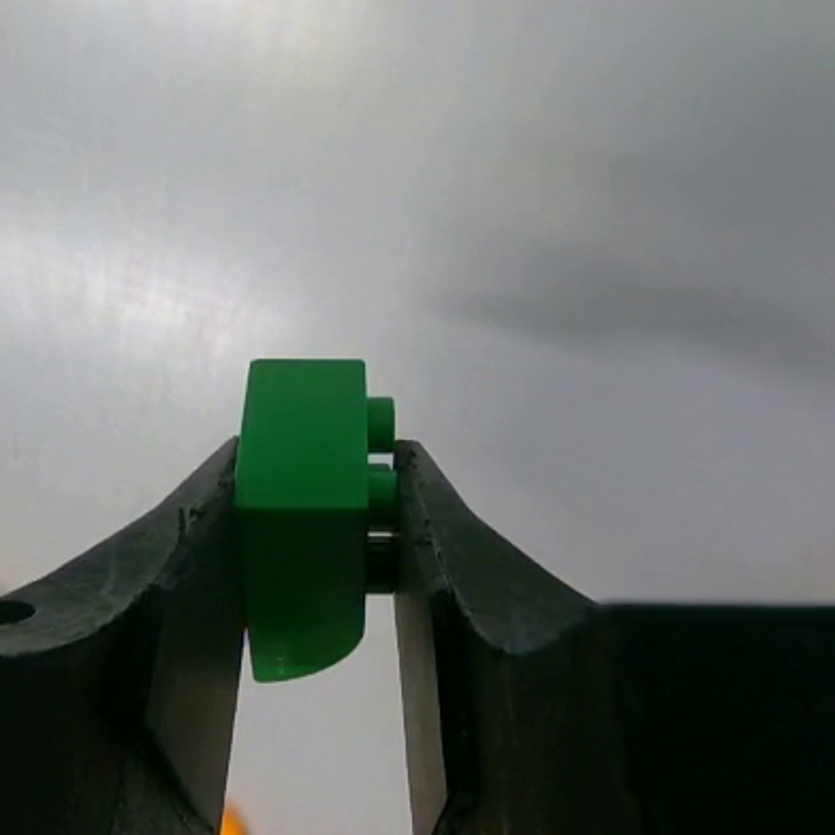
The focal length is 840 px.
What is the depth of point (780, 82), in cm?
19.8
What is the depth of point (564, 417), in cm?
23.3
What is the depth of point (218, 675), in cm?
10.5
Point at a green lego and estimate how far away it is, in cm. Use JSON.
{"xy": [304, 509], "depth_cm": 12.1}
